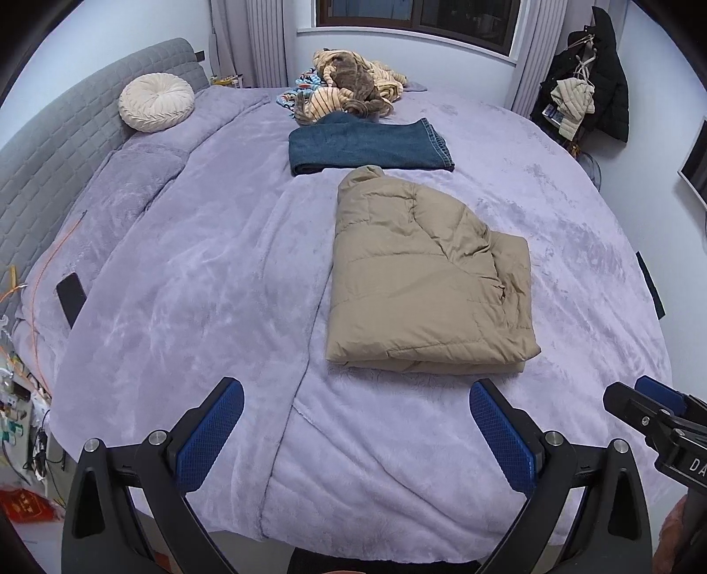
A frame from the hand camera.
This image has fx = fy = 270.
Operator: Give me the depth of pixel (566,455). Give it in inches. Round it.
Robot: ~2in.
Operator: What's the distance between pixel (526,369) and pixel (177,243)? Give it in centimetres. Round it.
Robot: ~69cm.
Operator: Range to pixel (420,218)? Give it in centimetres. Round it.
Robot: ~39cm.
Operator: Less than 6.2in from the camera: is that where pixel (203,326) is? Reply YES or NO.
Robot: NO.
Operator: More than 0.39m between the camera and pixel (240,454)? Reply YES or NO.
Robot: NO.
